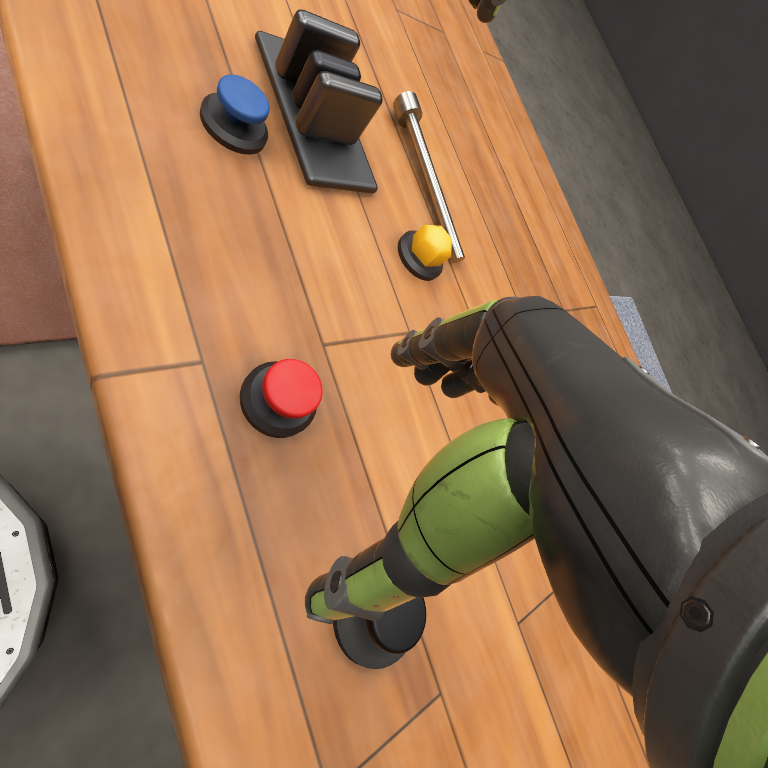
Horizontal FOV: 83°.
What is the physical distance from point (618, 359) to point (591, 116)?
4.57 m

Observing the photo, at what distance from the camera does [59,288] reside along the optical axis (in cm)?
101.4

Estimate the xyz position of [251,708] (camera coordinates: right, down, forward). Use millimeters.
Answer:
(-102, 249, 331)

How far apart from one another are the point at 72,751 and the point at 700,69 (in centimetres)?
620.4

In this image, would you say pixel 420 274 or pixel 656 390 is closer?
pixel 656 390

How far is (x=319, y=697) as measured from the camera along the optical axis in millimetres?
359

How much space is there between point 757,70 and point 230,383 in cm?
567.5

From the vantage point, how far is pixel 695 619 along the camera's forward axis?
55 mm

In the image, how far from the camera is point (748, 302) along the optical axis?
165.52 inches

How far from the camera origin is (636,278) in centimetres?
307.5

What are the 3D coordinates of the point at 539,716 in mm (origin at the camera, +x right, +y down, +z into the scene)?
(172, 367, 477)

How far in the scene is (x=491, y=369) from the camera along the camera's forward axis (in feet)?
0.39

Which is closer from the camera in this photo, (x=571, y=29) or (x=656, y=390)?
(x=656, y=390)

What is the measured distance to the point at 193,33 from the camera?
0.51 m

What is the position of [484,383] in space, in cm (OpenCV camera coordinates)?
(2.9, 0.0, 12.5)

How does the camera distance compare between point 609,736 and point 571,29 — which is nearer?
point 609,736

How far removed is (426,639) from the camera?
43.0 centimetres

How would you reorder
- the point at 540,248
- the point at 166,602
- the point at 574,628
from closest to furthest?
the point at 574,628, the point at 166,602, the point at 540,248

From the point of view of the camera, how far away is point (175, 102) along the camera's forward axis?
46.8 cm

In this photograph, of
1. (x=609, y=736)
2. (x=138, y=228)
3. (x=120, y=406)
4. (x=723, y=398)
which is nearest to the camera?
(x=120, y=406)

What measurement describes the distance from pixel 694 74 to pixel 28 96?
228.01 inches

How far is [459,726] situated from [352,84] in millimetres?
692

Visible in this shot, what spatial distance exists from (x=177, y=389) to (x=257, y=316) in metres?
0.11
